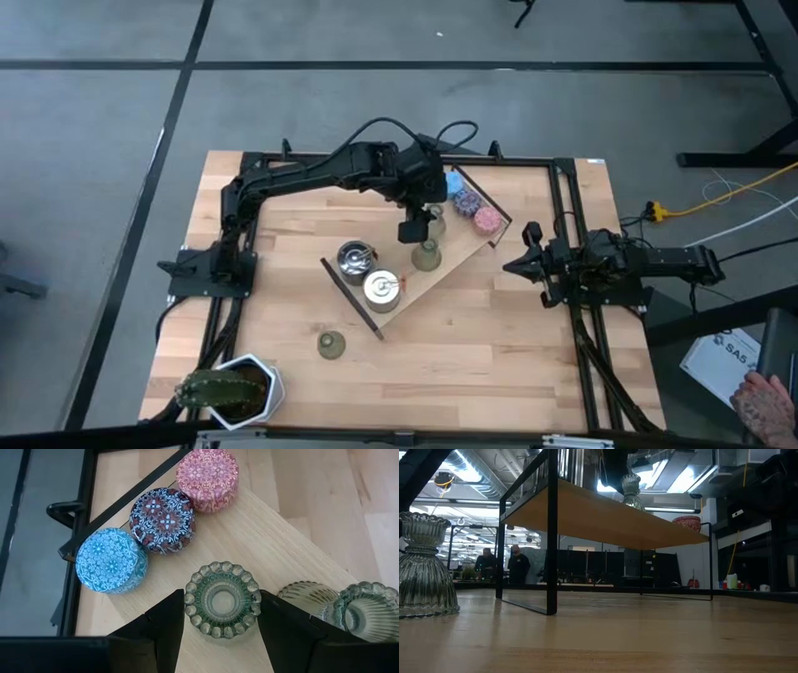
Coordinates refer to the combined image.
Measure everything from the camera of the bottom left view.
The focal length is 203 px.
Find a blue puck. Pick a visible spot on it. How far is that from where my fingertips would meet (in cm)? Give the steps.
Where the fingertips would meet: at (220, 598), depth ≈ 11.0 cm
Blue puck: at (112, 561), depth ≈ 18.4 cm
Ahead = object depth − fingertip depth = 18.4 − 11.0 = 7.4 cm
Right of the fingertips ≈ -9.2 cm
Down from the fingertips ≈ -2.1 cm
Straight-line distance = √(ahead² + right² + down²) = √(7.4² + (-9.2)² + (-2.1)²) = 12.0 cm
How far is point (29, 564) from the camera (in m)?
1.410
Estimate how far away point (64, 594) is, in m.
0.361
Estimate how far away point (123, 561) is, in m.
0.182
